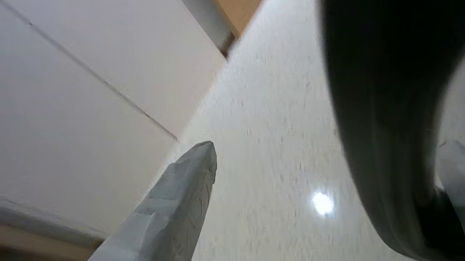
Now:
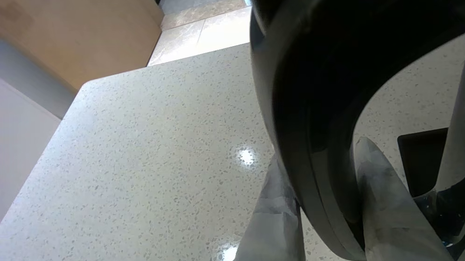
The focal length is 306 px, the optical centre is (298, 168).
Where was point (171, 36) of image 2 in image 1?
out of view
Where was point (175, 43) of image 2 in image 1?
out of view
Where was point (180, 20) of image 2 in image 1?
out of view
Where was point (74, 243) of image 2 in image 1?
[275, 139]
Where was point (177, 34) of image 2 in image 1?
out of view
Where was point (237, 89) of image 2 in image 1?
out of view
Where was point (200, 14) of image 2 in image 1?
out of view
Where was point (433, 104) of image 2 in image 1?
out of view
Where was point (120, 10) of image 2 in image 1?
out of view
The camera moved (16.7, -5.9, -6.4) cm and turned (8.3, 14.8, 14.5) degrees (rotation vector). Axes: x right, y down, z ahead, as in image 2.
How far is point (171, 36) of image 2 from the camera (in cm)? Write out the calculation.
Match in image 1: out of view, so can't triangulate
Depth ≈ 276.5 cm
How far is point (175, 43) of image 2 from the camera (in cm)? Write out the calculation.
Match in image 1: out of view, so can't triangulate
Depth ≈ 265.9 cm
